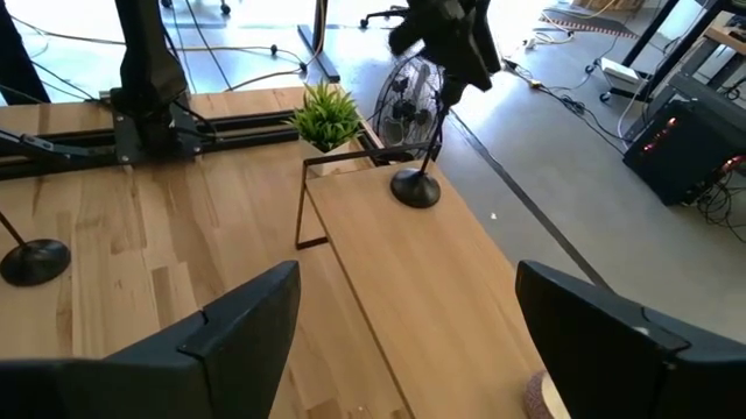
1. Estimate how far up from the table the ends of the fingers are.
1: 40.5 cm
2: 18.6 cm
1
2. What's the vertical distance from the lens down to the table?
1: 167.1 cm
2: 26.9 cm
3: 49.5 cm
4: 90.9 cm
3
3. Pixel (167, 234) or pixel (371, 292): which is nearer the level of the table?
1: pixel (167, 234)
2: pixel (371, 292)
1
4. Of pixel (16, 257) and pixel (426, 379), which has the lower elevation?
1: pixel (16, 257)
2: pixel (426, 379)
1
